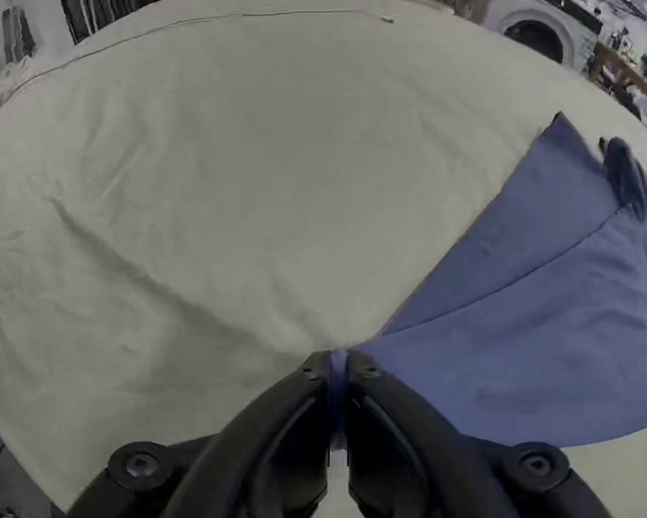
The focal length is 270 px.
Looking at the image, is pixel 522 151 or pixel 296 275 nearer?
pixel 296 275

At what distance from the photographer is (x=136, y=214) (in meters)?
0.157

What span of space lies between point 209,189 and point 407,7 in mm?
687

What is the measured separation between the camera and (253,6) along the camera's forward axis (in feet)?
1.152

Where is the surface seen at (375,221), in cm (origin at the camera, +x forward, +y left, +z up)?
(17.0, -3.3, 2.4)

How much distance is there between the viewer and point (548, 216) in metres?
0.188

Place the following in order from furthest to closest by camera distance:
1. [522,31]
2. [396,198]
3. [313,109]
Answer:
[522,31] > [313,109] > [396,198]

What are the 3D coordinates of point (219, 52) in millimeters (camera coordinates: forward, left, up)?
(253, 131, 247)

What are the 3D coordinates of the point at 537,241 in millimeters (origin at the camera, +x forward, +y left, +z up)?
(179, -174, 10)

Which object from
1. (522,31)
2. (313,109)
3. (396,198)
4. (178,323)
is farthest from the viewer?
(522,31)

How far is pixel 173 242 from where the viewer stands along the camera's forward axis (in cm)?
15.2

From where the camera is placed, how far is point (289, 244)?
0.159m

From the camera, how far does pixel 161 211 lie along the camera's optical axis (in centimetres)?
15.9

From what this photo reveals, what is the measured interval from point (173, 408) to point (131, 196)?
0.469ft

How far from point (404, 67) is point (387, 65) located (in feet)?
0.076

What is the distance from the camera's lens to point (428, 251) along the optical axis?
164 mm

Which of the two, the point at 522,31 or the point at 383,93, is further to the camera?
the point at 522,31

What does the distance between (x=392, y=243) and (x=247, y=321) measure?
0.314ft

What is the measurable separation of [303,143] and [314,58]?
15.3cm

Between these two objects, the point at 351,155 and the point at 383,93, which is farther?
the point at 383,93

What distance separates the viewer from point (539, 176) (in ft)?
0.663

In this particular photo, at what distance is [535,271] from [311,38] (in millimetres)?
373

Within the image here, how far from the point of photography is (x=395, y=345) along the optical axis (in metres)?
0.145
